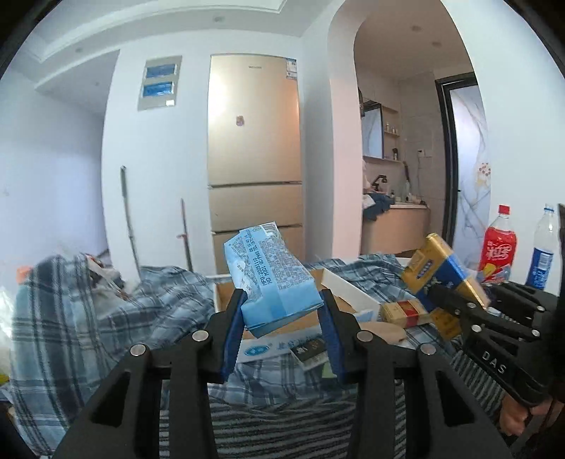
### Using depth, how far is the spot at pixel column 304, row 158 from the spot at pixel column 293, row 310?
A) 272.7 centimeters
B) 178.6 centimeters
B

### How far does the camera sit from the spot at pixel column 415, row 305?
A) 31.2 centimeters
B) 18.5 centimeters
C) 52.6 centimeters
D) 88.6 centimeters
A

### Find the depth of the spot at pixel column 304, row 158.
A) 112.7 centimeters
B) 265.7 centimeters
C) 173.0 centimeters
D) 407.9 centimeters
C

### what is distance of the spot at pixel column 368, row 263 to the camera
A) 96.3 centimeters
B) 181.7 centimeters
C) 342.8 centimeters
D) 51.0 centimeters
D

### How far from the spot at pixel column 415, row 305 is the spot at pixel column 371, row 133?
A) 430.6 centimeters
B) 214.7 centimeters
B

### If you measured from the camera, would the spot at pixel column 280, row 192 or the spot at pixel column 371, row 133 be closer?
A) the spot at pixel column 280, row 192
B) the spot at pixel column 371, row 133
A

